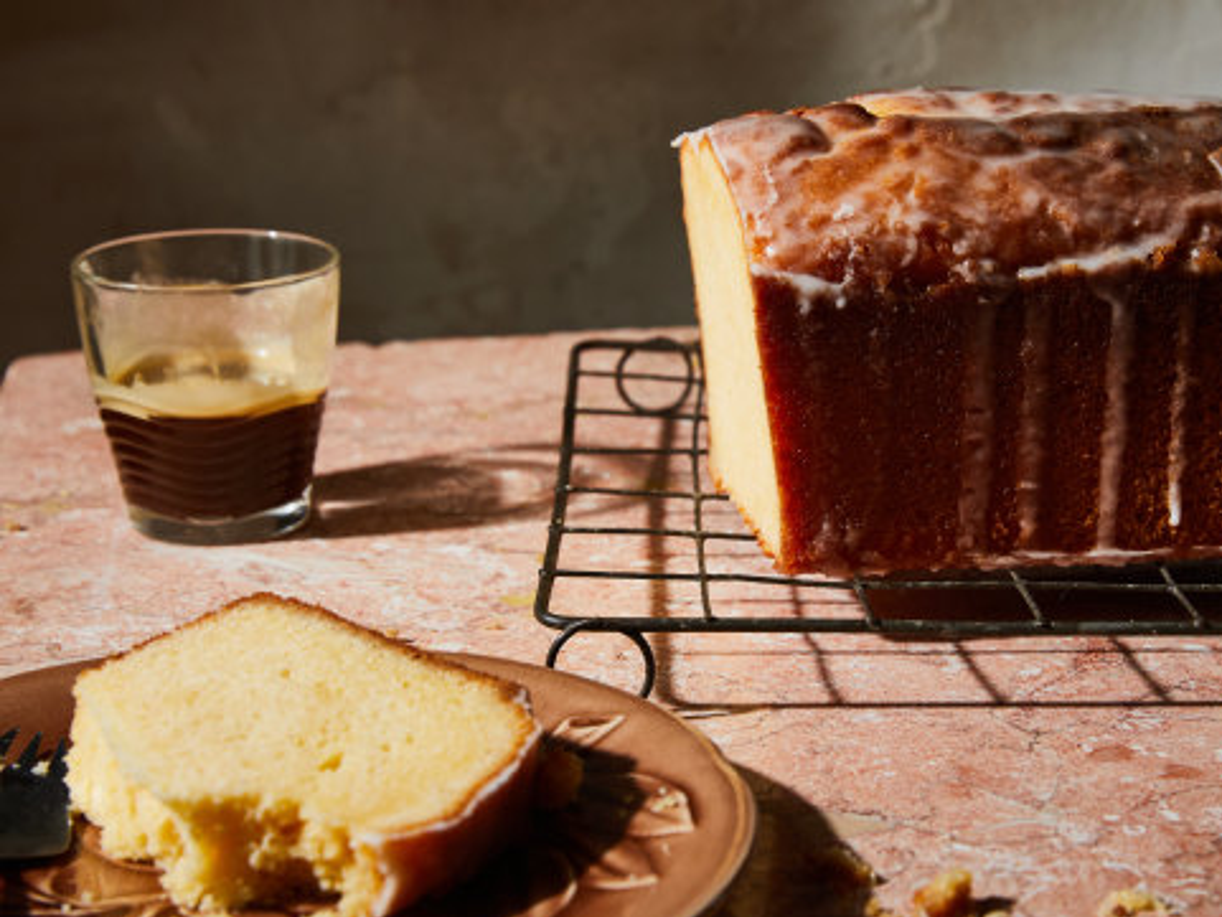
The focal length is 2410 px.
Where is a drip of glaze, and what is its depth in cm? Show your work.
Position in the image: (1114, 415)
Edges: (1106, 547), (1121, 293)
Size in pixels = √((1121 − 1106)² + (547 − 293)²) = 254 px
Actual size ≈ 6.5 cm
Depth = focal length × actual size ÷ size in pixels = 2410 × 6.5 ÷ 254 = 61.7 cm
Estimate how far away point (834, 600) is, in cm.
63.8
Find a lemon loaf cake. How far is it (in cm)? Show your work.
Position in the image: (298, 763)
Edges: (74, 742), (527, 783)
Size in pixels = √((527 − 74)² + (783 − 742)²) = 455 px
Actual size ≈ 8.9 cm
Depth = focal length × actual size ÷ size in pixels = 2410 × 8.9 ÷ 455 = 47.1 cm
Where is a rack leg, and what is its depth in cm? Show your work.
Position in the image: (608, 628)
Edges: (557, 636), (654, 664)
Size in pixels = √((654 − 557)² + (664 − 636)²) = 101 px
Actual size ≈ 2.3 cm
Depth = focal length × actual size ÷ size in pixels = 2410 × 2.3 ÷ 101 = 54.9 cm
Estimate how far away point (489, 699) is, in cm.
49.4
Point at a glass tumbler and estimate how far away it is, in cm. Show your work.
Position in the image: (212, 374)
Edges: (201, 229), (224, 542)
Size in pixels = √((224 − 201)² + (542 − 229)²) = 314 px
Actual size ≈ 8.7 cm
Depth = focal length × actual size ÷ size in pixels = 2410 × 8.7 ÷ 314 = 66.8 cm
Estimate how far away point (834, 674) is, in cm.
58.8
